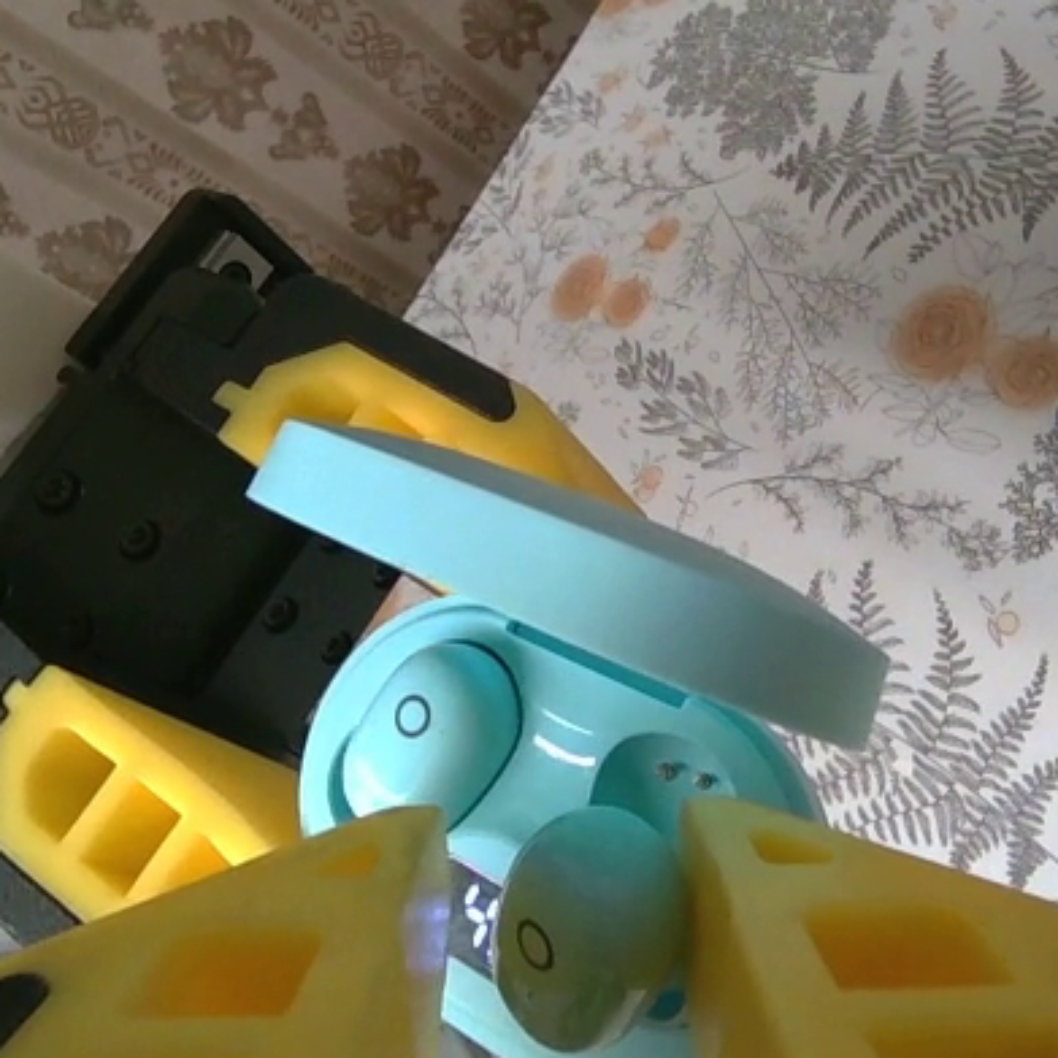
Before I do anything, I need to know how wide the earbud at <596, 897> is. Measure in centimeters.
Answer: My estimate is 1.7 cm.
